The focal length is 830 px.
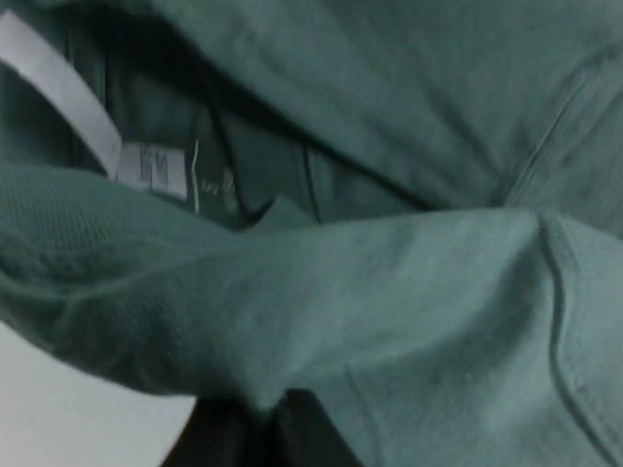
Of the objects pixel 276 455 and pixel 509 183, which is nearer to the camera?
pixel 276 455

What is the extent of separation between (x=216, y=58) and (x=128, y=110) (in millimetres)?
28

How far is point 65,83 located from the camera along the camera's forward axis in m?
0.202

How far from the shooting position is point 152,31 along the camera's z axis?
0.714 ft

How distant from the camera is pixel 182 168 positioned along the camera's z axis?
223mm

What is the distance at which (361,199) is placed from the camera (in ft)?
0.780

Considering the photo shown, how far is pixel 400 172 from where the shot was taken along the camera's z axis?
0.236 m

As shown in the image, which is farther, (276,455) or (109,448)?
(109,448)

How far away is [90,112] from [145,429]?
103mm

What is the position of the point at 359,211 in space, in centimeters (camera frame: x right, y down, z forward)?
(1.4, -0.6, 23.7)

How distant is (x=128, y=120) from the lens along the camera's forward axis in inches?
8.63

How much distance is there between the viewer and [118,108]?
0.218 metres

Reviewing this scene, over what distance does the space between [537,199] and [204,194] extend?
98mm

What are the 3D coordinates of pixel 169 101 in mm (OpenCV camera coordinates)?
(-39, -36, 223)

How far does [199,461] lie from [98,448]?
0.569ft

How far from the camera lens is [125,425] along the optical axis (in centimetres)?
25.2
